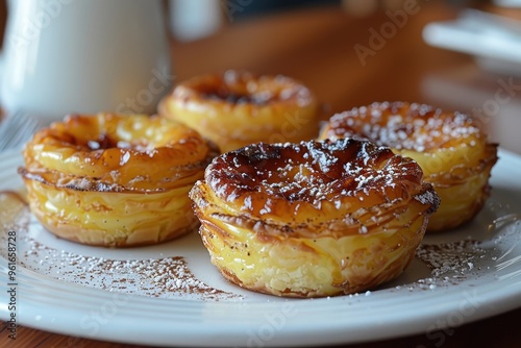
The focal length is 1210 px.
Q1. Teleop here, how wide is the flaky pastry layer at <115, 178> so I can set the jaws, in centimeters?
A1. Best guess: 6.6 centimeters.

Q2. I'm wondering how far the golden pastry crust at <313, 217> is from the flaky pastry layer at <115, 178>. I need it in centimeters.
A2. About 9.0 centimeters apart.

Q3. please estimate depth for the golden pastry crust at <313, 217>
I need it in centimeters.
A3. About 38.1 centimeters from the camera.

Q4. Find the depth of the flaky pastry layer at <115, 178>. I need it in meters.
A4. 0.437 meters, roughly.

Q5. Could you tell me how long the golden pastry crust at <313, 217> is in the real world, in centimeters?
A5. 7.7 centimeters, roughly.

